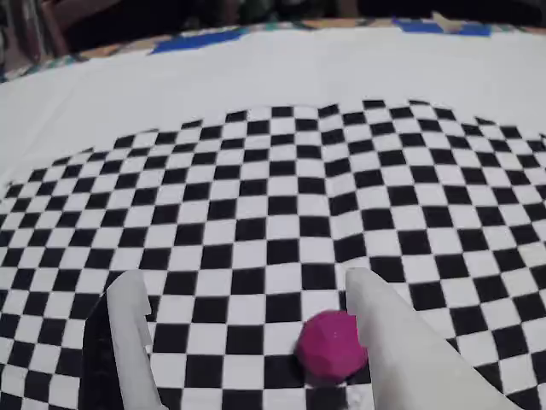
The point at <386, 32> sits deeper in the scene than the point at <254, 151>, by 0.180 m.
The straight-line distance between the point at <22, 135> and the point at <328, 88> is 0.340 m.
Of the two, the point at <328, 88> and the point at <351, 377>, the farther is the point at <328, 88>.
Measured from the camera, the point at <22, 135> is 0.425 m away.
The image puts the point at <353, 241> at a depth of 0.284 m.
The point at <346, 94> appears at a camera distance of 0.425 m.
